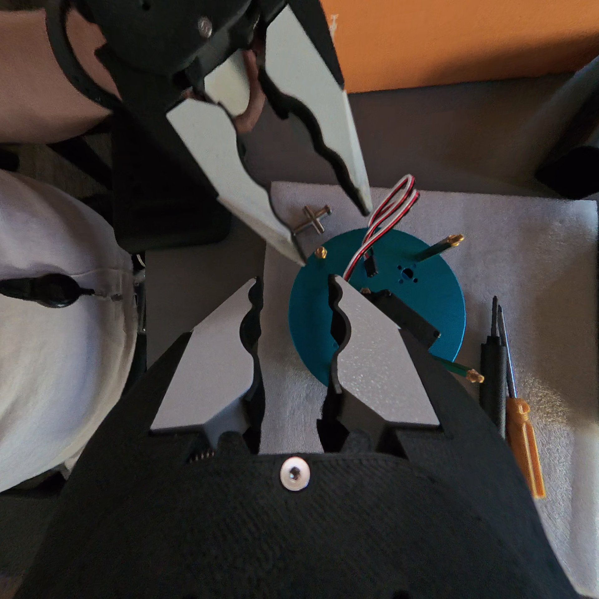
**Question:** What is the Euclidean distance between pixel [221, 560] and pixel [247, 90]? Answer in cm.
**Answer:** Approx. 20.4 centimeters.

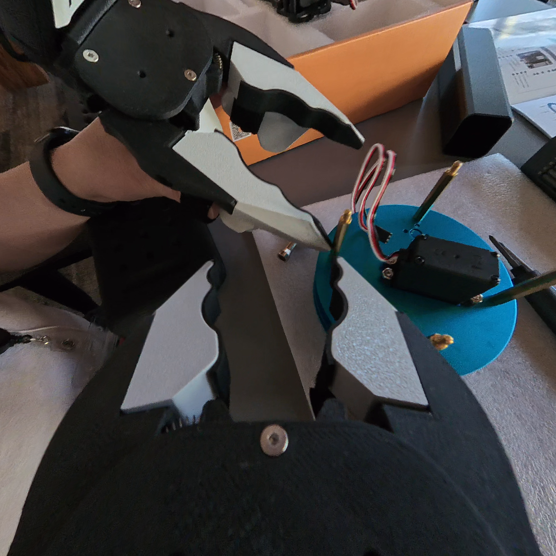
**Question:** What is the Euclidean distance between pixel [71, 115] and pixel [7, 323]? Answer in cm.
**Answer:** Approx. 28.3 centimeters.

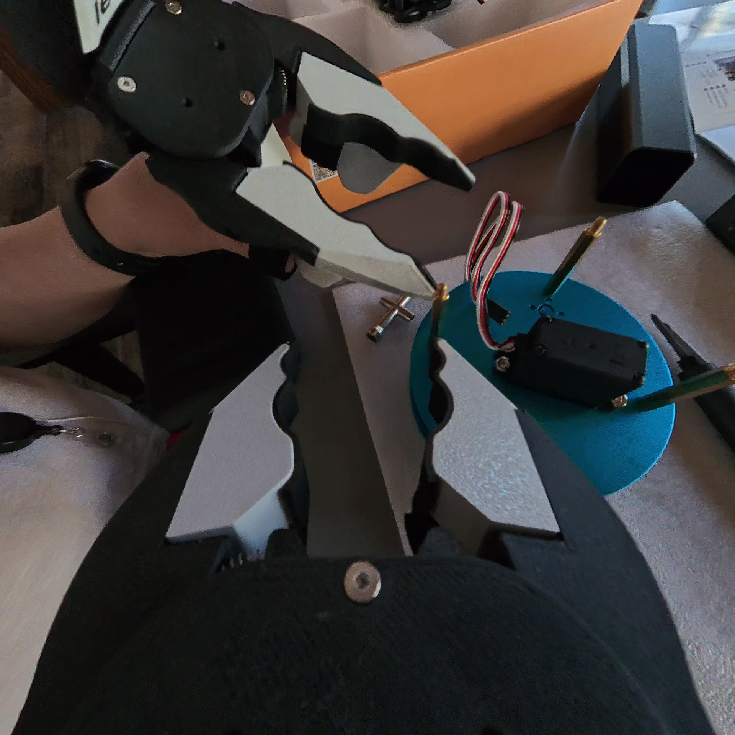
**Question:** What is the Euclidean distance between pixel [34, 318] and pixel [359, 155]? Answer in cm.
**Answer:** Approx. 29.0 centimeters.

